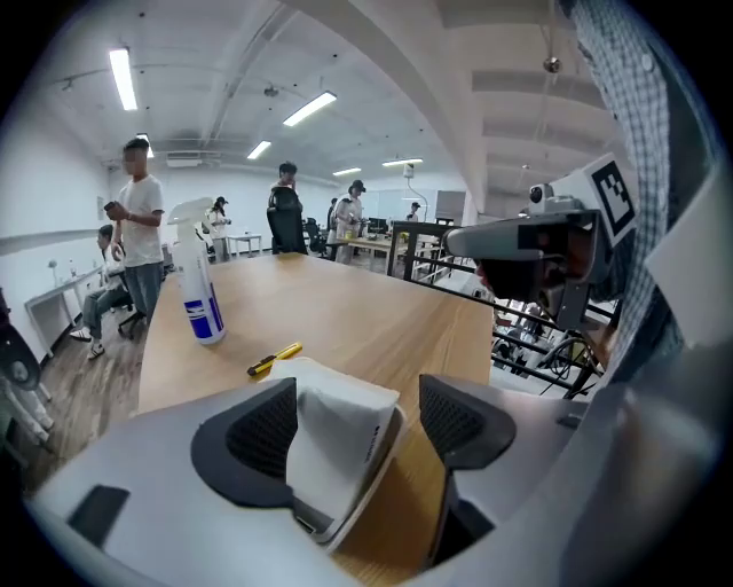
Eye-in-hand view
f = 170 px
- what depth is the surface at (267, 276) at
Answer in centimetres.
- 64.3 cm.
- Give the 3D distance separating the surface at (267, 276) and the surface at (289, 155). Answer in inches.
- 241.9 in.
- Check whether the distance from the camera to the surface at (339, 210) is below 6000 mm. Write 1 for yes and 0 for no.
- 1
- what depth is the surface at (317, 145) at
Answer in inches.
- 161.2 in.
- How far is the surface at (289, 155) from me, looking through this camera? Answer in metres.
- 4.436 m.
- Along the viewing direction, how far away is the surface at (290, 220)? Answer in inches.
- 45.1 in.
